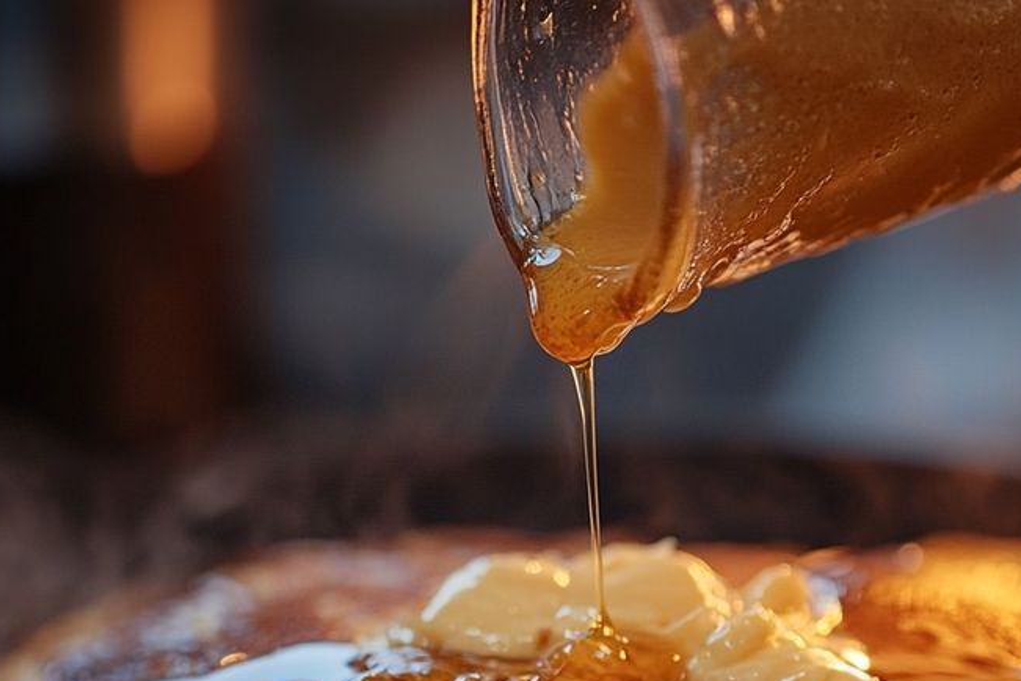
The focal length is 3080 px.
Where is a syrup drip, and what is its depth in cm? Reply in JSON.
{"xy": [590, 474], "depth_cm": 46.5}
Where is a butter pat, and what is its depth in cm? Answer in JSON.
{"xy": [673, 612], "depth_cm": 46.0}
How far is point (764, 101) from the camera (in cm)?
41.4
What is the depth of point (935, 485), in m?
0.585
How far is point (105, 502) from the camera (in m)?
0.598
